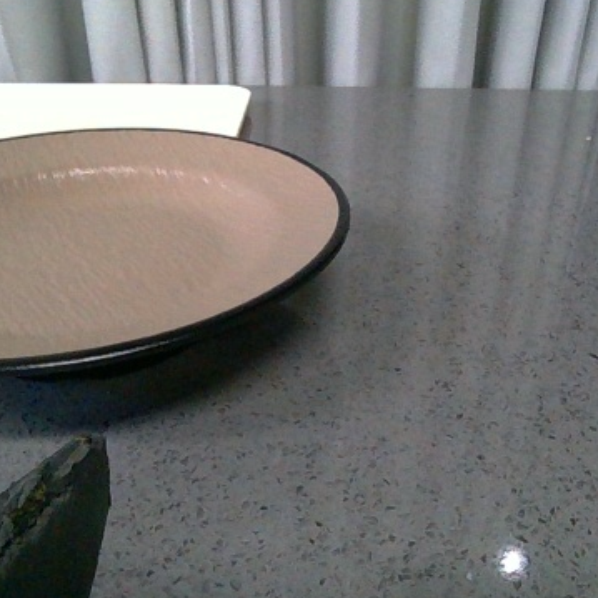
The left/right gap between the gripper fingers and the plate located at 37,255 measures thirteen centimetres left.
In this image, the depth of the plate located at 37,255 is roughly thirty centimetres.
